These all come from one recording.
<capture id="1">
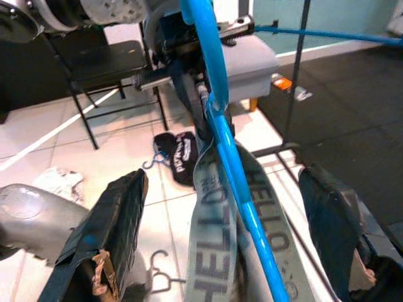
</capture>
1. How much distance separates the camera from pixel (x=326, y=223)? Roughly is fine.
82 millimetres
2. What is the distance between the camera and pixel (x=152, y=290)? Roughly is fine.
842 millimetres
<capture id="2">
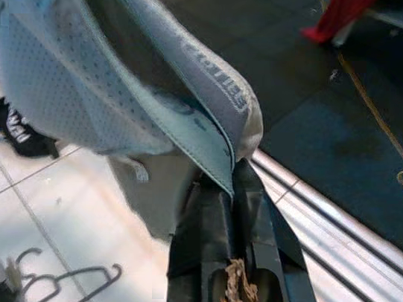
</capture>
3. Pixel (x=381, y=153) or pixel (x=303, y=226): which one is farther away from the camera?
pixel (x=381, y=153)
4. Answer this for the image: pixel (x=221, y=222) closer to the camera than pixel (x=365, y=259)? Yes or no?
yes
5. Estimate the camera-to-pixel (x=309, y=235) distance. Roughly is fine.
796 millimetres
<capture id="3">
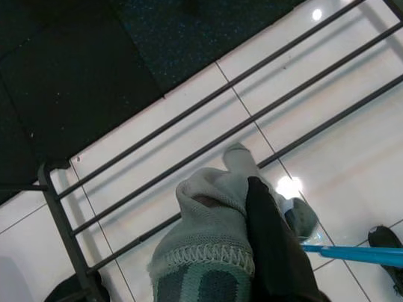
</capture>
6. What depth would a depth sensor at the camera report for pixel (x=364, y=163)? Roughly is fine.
753 millimetres
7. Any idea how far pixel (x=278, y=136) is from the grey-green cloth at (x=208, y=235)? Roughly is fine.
761 millimetres
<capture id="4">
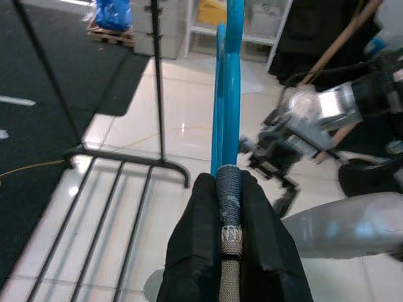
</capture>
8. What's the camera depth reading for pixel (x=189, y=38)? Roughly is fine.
1457 millimetres
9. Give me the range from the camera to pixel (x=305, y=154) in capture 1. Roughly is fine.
1113 millimetres
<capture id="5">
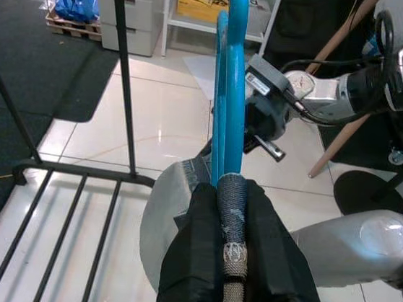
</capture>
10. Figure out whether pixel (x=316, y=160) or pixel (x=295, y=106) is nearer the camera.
pixel (x=295, y=106)
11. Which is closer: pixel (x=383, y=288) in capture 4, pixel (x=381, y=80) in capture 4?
pixel (x=381, y=80) in capture 4
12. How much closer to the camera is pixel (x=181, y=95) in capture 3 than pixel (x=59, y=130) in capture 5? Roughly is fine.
222 millimetres
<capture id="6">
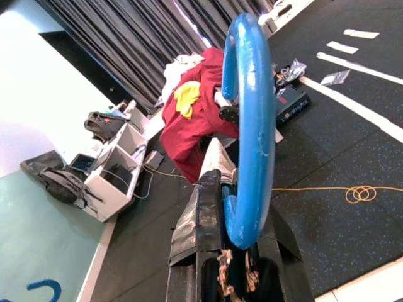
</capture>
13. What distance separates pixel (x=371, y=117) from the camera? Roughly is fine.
1041 millimetres
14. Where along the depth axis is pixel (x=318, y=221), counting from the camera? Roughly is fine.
907 millimetres
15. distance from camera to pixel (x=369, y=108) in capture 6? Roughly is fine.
1076 millimetres
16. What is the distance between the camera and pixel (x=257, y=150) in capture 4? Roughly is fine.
330 millimetres
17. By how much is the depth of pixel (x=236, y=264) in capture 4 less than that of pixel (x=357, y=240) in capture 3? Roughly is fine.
666 millimetres
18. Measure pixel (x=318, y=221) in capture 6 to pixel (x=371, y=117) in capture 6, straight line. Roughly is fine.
502 millimetres
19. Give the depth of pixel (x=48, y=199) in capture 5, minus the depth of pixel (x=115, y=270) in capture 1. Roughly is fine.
852 millimetres
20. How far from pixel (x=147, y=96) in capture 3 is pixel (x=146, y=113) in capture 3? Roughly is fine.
50 millimetres
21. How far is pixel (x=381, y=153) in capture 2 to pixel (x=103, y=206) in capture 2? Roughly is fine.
870 millimetres
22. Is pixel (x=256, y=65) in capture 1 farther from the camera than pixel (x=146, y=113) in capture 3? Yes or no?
yes
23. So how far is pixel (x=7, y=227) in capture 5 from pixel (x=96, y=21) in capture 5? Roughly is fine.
1108 millimetres
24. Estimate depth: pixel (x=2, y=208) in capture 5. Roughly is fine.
874 millimetres
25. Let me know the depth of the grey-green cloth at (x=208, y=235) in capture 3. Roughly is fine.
68 millimetres
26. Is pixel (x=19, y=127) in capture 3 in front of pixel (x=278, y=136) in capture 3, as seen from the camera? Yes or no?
no
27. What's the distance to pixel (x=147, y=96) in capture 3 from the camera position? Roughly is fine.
892 millimetres
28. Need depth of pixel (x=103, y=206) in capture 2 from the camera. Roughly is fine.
836 millimetres
